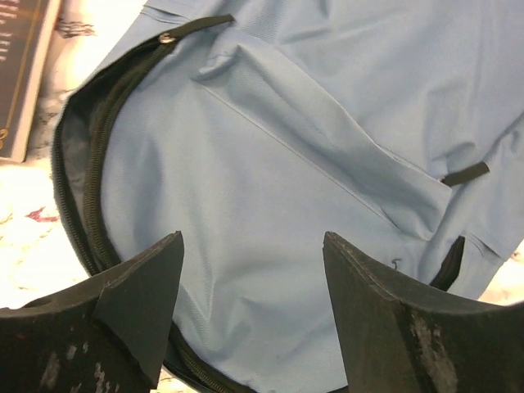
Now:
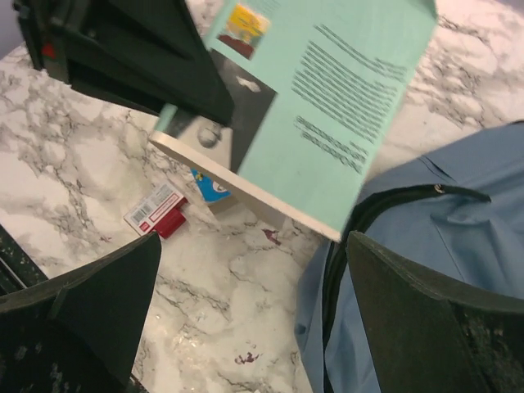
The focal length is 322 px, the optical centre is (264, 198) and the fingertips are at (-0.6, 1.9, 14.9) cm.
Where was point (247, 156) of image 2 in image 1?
out of view
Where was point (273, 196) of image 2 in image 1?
out of view
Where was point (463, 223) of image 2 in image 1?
[219, 67]
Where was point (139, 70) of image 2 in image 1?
out of view
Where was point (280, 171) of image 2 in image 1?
out of view
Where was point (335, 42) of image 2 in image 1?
out of view
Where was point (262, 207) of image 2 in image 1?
out of view
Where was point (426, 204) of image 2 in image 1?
[172, 66]
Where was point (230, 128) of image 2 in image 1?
out of view
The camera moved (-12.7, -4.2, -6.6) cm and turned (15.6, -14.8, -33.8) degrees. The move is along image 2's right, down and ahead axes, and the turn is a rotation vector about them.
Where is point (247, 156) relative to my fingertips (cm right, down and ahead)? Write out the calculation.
In image 1: out of view, so can't triangulate
Depth by eye ≈ 17.9 cm
Right of the camera = (x − centre x) × depth ÷ focal length = (247 − 264) × 17.9 ÷ 322 = -0.9 cm
Down from the camera = (y − centre y) × depth ÷ focal length = (156 − 198) × 17.9 ÷ 322 = -2.3 cm
Offset = (right, down, depth) − fingertips = (-0.9, -2.3, 17.9) − (-0.6, 1.9, 14.9) = (-0.3, -4.2, 3.0) cm
Between the fingers? no
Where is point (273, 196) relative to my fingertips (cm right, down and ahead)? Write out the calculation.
In image 1: out of view, so can't triangulate
Depth by eye ≈ 18.3 cm
Right of the camera = (x − centre x) × depth ÷ focal length = (273 − 264) × 18.3 ÷ 322 = 0.5 cm
Down from the camera = (y − centre y) × depth ÷ focal length = (196 − 198) × 18.3 ÷ 322 = -0.1 cm
Offset = (right, down, depth) − fingertips = (0.5, -0.1, 18.3) − (-0.6, 1.9, 14.9) = (1.1, -2.0, 3.4) cm
Between the fingers? no
